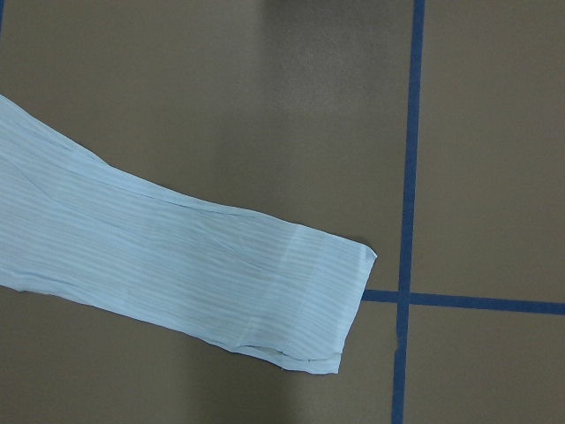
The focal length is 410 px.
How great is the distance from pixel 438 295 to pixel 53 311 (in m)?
0.347

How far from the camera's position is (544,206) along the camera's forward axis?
13.99 inches

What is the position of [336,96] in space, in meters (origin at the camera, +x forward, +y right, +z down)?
(0.372, 0.048, -0.104)

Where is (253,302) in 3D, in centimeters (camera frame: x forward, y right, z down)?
(36.2, -2.6, 8.1)

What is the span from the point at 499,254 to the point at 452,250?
0.040 meters

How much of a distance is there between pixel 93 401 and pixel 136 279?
0.382 ft

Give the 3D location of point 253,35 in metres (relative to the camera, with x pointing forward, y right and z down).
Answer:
(0.380, -0.028, -0.163)

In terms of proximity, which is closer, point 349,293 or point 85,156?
point 349,293

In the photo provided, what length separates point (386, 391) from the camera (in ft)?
1.167

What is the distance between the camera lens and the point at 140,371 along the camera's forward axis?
367mm

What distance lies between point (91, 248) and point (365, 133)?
0.270m

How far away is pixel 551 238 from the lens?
0.354 meters

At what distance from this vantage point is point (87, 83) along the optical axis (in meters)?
0.385

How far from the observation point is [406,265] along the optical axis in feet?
1.177

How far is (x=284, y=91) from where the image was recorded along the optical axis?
0.375 metres

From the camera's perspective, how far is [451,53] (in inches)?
14.50

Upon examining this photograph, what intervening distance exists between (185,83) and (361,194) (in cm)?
19.2

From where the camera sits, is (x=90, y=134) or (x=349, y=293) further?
(x=90, y=134)

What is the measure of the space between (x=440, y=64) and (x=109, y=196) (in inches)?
12.78

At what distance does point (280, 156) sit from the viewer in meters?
0.371
